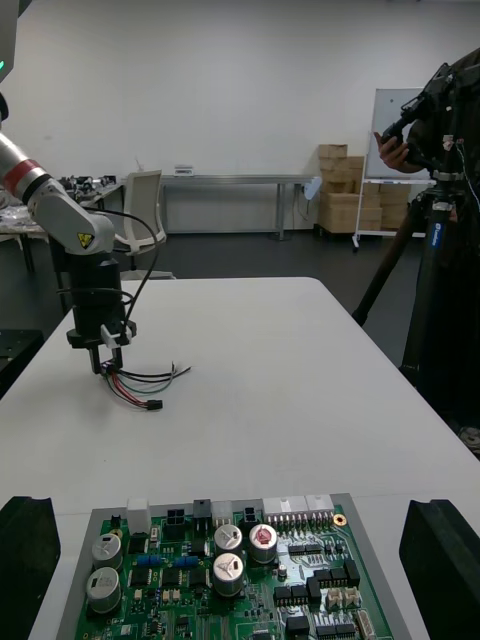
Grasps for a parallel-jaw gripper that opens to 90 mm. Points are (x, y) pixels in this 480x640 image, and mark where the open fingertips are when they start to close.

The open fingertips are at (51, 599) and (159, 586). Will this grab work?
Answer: Yes

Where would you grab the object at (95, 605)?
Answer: [[60, 589], [151, 604]]

